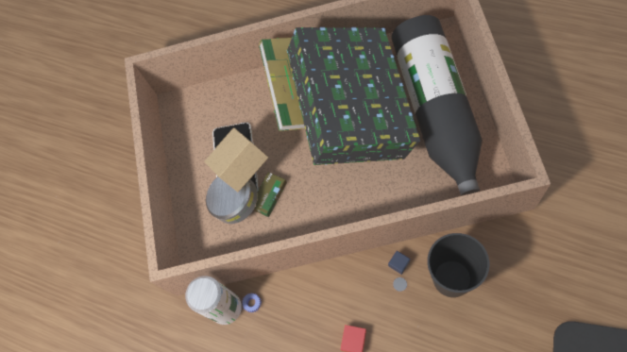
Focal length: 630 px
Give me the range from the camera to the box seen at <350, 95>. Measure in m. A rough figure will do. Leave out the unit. 0.97
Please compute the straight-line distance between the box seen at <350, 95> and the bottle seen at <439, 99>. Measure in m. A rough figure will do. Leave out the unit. 0.15
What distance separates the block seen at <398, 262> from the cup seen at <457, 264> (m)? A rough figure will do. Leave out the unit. 0.09
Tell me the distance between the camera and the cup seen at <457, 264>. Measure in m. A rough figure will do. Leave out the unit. 1.01
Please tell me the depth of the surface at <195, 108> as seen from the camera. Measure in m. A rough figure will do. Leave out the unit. 1.17
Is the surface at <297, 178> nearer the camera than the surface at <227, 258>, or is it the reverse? surface at <227, 258>
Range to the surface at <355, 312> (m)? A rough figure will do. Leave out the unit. 1.00
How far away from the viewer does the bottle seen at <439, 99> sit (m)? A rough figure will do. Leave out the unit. 1.01
